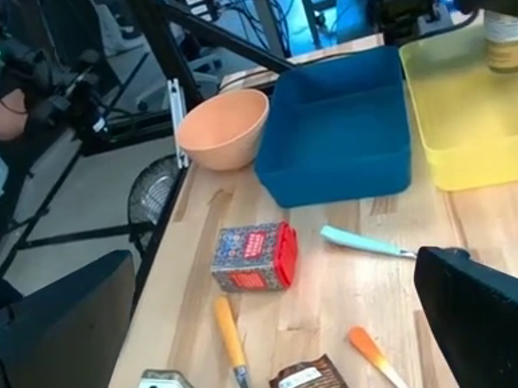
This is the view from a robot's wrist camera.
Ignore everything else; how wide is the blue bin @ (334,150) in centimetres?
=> 20.6 centimetres.
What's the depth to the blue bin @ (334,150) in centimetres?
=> 61.4 centimetres.
